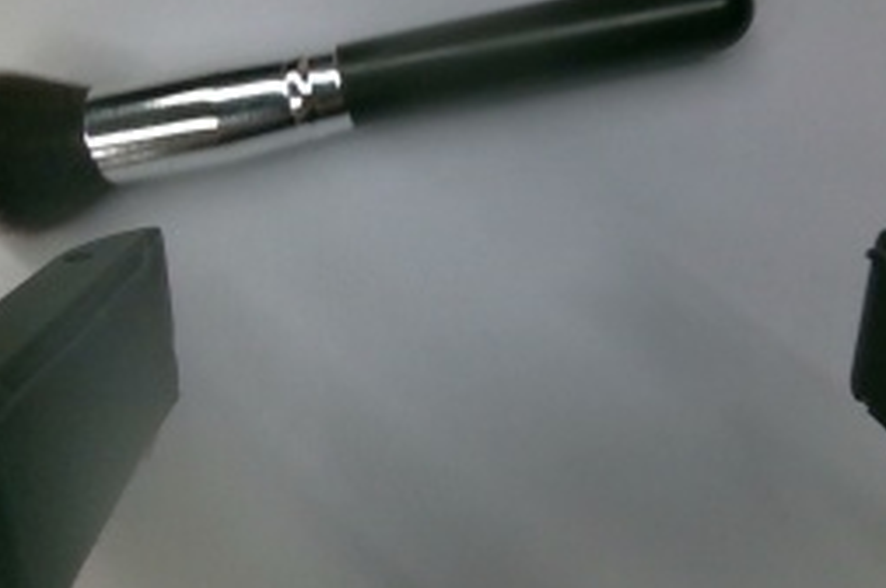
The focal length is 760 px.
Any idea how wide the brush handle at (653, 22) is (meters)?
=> roughly 0.014 meters
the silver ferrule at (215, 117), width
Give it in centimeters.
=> roughly 1.7 centimeters
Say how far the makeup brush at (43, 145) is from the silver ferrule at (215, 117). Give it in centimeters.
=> roughly 3.2 centimeters
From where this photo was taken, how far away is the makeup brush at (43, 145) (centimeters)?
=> roughly 14.3 centimeters
